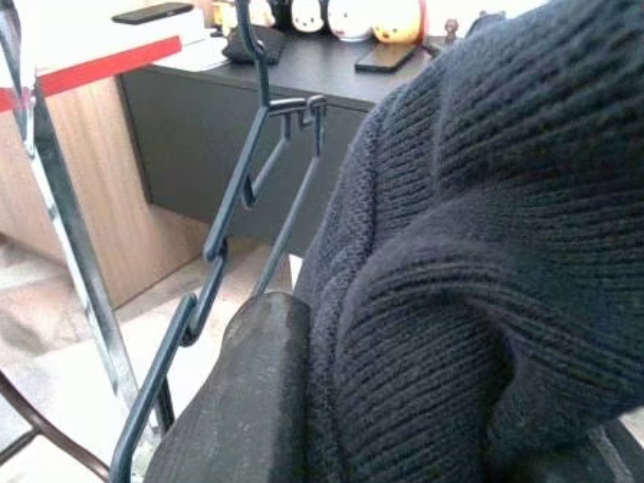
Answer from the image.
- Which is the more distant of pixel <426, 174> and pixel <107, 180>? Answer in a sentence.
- Comparing how far pixel <426, 174> and pixel <107, 180> are from the camera, the farther is pixel <107, 180>.
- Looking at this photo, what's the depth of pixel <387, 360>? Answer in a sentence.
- The distance between the camera and pixel <387, 360> comes out to 6.0 centimeters.
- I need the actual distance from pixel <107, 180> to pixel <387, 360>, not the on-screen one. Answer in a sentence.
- Taking depth into account, pixel <107, 180> and pixel <387, 360> are 117.9 centimeters apart.
